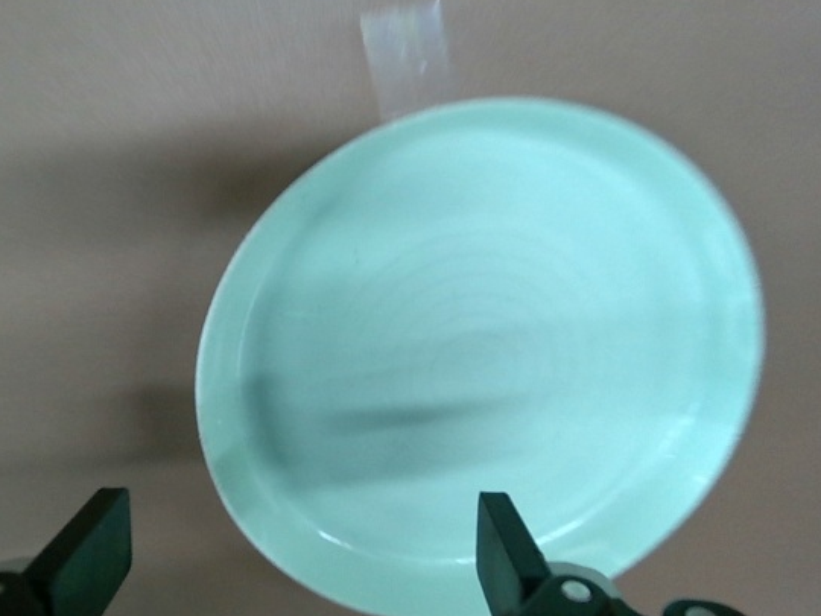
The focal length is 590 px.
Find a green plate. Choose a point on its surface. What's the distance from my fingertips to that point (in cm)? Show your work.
Where the fingertips would meet: at (305, 504), depth ≈ 16.4 cm
Green plate: at (500, 297), depth ≈ 20.9 cm
Forward = object depth - fingertip depth = 20.9 - 16.4 = 4.5 cm
Right of the fingertips ≈ 6.7 cm
Down from the fingertips ≈ -5.7 cm
Distance = sqrt(forward^2 + right^2 + down^2) = sqrt(4.5^2 + 6.7^2 + (-5.7)^2) = 9.9 cm
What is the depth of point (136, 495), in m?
0.223
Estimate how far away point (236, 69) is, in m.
0.181
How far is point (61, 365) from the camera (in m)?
0.204
